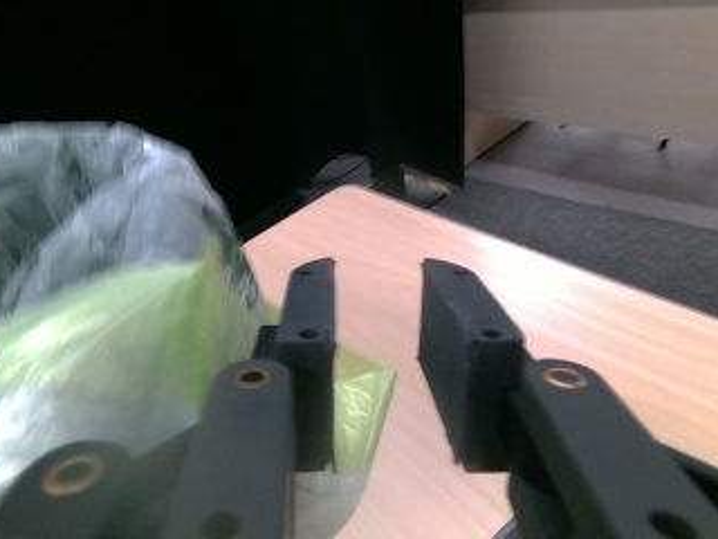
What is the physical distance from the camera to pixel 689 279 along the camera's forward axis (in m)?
1.29

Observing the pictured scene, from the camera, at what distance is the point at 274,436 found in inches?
2.22

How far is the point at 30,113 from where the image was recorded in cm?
109.1

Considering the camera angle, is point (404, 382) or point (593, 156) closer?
point (404, 382)

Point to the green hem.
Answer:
(140, 337)

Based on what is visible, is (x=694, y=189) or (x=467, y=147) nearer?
(x=694, y=189)

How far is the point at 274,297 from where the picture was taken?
0.52 metres

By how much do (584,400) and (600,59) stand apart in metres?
1.61

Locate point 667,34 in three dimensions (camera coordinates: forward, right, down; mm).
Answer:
(1252, 772, -589)

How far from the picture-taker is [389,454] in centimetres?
34.7

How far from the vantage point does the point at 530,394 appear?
0.07 m

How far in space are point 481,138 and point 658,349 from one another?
177.2 centimetres

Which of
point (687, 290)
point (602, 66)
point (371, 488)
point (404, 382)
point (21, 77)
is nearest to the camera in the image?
point (371, 488)

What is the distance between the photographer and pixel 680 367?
0.36 metres

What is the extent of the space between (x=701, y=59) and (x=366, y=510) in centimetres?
140.8

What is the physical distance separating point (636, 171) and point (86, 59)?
173.5 centimetres

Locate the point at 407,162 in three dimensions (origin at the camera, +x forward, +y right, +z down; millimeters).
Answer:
(1746, 169, -380)

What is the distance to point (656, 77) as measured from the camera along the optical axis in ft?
4.36
